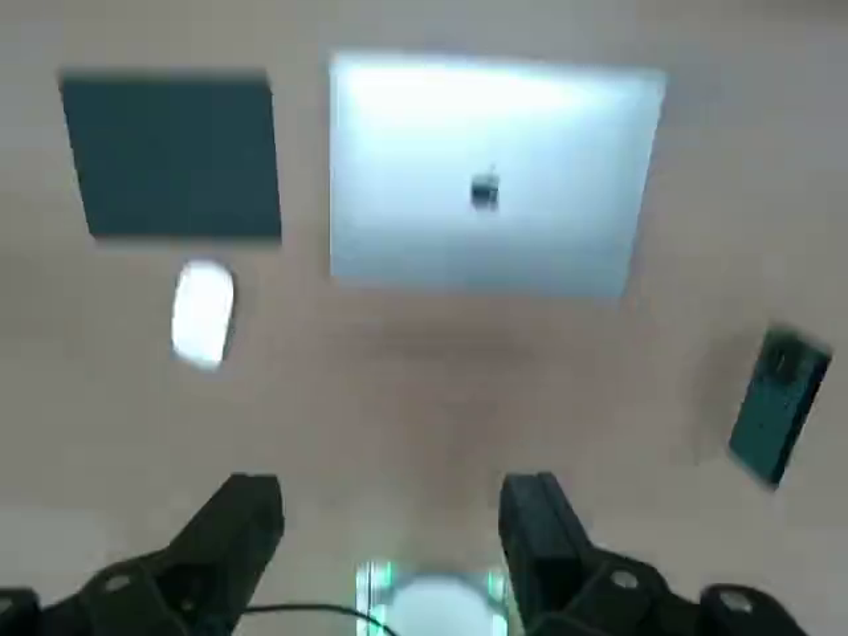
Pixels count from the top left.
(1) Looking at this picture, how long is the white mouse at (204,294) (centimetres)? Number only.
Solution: 11.8
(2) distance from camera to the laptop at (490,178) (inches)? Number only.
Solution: 19.6
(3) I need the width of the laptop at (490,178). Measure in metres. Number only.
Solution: 0.306
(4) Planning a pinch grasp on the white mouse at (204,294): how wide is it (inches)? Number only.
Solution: 2.5
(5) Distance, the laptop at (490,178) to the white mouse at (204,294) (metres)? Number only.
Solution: 0.322
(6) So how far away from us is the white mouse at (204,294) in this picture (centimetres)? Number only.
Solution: 54.3
